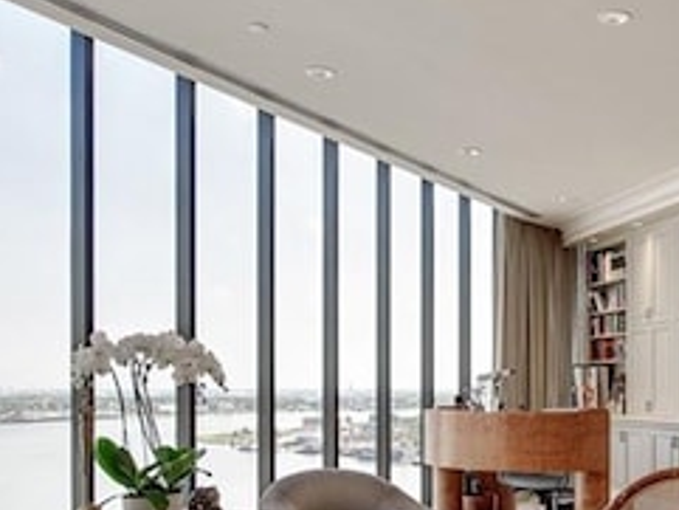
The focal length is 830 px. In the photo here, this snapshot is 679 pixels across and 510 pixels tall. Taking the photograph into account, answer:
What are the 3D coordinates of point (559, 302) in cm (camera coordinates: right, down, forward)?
(224, 48, 819)

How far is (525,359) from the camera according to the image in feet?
25.2

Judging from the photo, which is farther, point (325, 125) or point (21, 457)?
point (325, 125)

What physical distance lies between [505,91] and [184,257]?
6.70 feet

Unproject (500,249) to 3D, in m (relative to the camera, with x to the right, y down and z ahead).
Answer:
(1.52, -0.05, 7.66)

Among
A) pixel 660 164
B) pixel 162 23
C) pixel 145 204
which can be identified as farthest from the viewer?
pixel 660 164

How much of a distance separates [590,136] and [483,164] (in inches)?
40.3

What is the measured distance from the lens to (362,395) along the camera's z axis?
6.22 m

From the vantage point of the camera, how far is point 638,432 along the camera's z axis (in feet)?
21.4

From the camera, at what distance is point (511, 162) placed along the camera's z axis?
6.11m

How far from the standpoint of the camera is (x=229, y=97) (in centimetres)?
521

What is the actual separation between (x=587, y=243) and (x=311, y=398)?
376 cm

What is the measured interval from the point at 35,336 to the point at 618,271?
530 centimetres

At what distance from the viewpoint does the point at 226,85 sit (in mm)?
4868

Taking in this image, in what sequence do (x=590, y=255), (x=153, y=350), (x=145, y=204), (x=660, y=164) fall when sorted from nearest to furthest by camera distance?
(x=153, y=350) < (x=145, y=204) < (x=660, y=164) < (x=590, y=255)

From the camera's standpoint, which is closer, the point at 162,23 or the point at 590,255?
the point at 162,23

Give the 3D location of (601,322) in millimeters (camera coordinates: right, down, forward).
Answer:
(2637, 668, 7994)

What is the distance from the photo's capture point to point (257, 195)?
5.52 metres

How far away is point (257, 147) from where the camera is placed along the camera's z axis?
5547 millimetres

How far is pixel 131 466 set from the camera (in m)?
3.12

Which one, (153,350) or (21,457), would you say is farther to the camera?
(21,457)

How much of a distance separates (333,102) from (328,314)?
1540 millimetres

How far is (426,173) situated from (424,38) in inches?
98.4
